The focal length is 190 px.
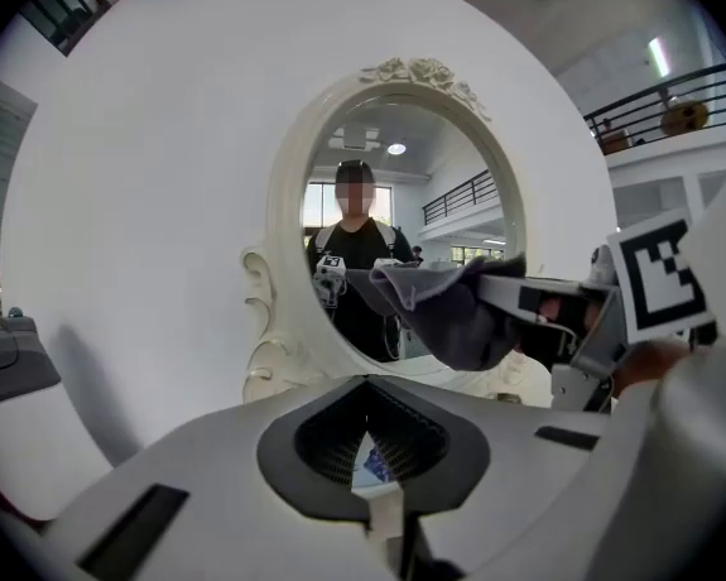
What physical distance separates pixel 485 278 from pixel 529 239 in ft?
1.09

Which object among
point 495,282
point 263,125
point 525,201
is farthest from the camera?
point 525,201

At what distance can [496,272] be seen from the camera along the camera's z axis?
158mm

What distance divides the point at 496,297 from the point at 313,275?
226mm

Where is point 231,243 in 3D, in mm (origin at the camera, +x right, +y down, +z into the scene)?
(-186, -66, 235)

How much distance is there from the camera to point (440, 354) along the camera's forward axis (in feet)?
0.50

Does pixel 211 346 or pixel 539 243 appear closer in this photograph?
pixel 211 346

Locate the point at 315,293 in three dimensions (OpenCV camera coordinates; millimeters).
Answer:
(-67, 5, 263)

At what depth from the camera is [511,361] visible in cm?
36.6

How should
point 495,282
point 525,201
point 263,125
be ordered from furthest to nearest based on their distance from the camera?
point 525,201 > point 263,125 > point 495,282

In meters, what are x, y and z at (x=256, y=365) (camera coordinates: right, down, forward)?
(-0.160, 0.114, 0.257)

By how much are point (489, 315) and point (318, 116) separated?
0.35 m

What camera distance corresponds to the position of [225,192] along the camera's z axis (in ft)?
0.74

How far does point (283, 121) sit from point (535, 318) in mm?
399

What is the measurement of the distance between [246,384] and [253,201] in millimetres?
276

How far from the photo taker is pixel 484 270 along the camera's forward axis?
0.16 metres

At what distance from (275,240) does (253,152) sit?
147 millimetres

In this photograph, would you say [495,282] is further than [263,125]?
No

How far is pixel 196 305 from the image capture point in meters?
0.24

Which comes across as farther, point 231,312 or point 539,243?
point 539,243

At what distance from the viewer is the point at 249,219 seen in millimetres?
235

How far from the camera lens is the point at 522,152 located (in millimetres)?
316

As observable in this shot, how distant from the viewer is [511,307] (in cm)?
13.5
